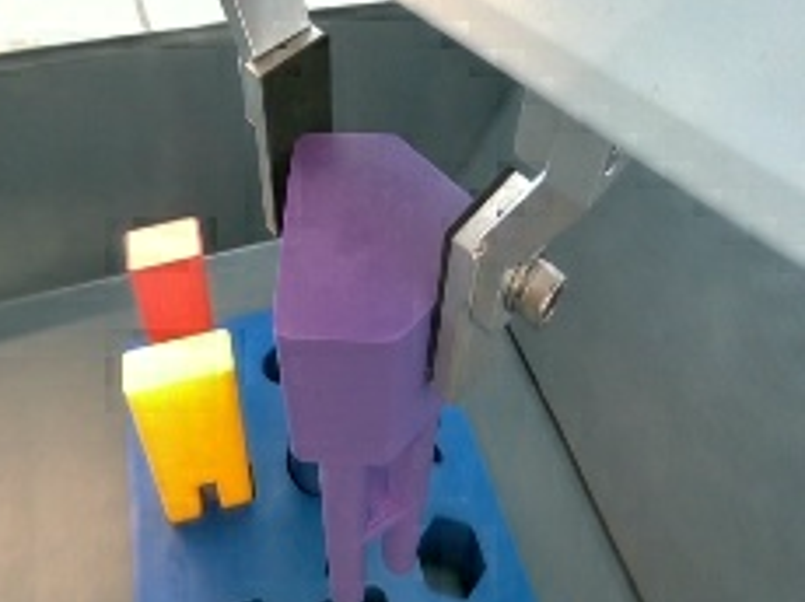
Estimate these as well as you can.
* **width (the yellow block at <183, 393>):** 5cm.
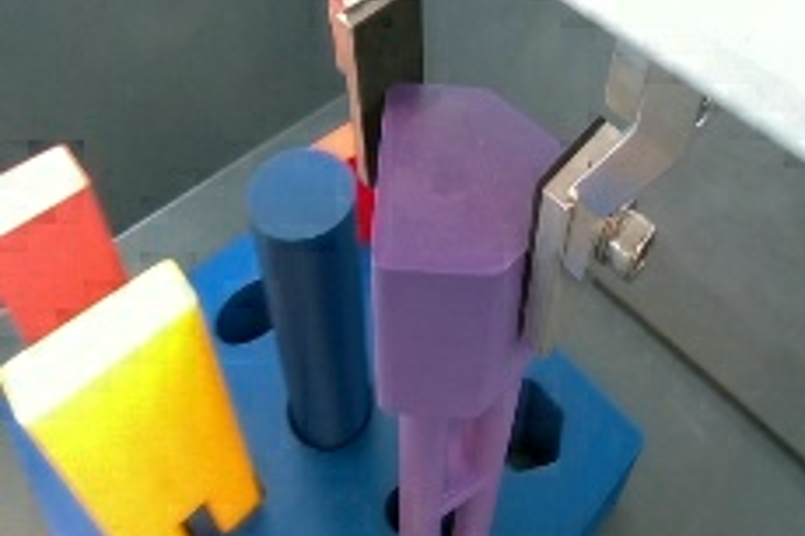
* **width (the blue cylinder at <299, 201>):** 3cm.
